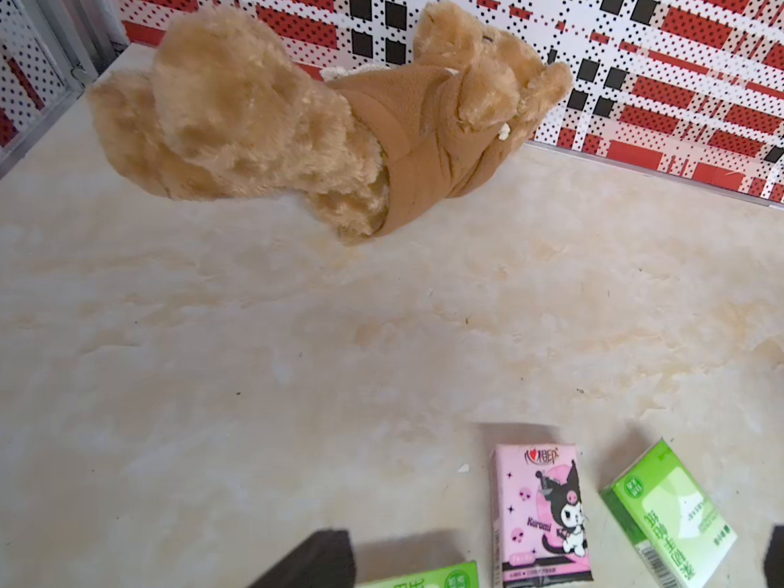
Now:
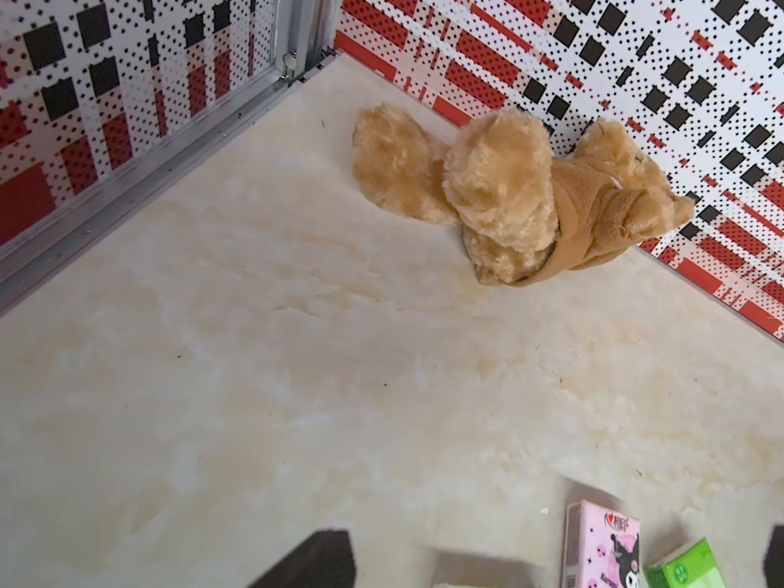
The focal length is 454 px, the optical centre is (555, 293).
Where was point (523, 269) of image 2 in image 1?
[375, 212]
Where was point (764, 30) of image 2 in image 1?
out of view
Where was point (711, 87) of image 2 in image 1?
out of view
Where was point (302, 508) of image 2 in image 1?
[148, 559]
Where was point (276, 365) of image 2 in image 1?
[93, 414]
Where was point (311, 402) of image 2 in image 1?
[145, 441]
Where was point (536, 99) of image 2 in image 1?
[367, 15]
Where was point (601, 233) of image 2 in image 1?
[444, 137]
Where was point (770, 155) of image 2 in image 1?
out of view
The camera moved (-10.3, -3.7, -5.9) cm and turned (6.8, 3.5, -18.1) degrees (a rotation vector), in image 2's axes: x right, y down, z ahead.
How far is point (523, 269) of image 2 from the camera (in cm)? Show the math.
Match in image 1: (375, 212)
Lens distortion: small
Without the rotation = (375, 212) rotated by (-6.8, -3.5, 18.1) degrees = (373, 208)
Parallax in x = 373 - 523 = -150 px
Pixels from centre = 373 - 555 = -182 px
Depth = (focal length * move right - pixels from centre * move ahead) / parallax = (454 * (-10.3) - (-182) * (-5.9)) / (-150) = (-4676.2 - 1073.8) / (-150) = -5750 / (-150) = 38.3 cm
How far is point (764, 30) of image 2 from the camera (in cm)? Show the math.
Match in image 1: out of view, so can't triangulate
Depth by eye: about 41.3 cm
